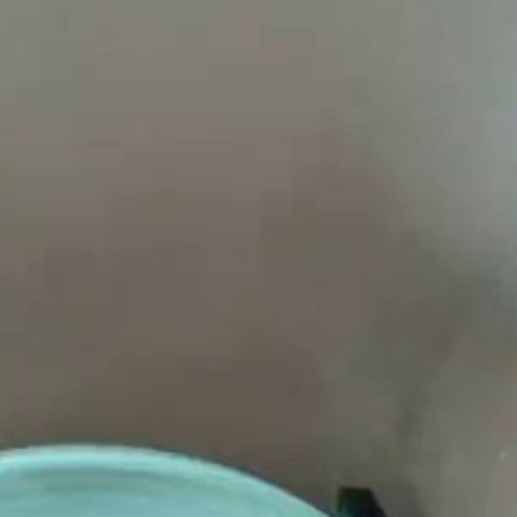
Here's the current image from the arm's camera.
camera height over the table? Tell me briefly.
It's 149 millimeters up.
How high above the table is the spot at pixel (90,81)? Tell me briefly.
It's 0 millimeters up.
